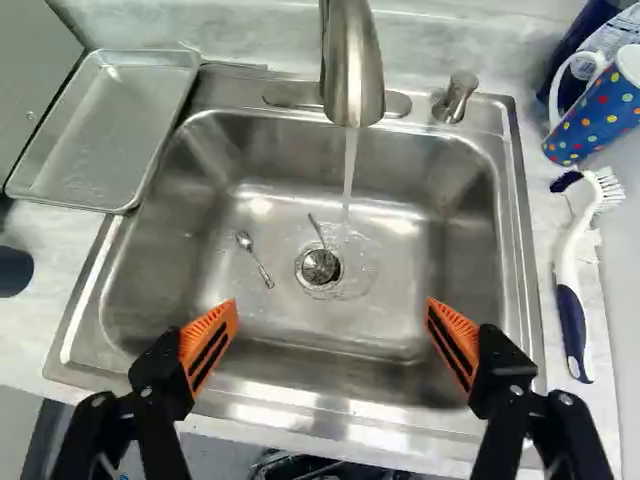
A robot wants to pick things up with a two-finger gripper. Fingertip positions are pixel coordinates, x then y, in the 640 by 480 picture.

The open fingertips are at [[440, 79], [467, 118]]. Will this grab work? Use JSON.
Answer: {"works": true}

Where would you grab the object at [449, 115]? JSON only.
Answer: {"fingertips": [[437, 90], [473, 105]]}

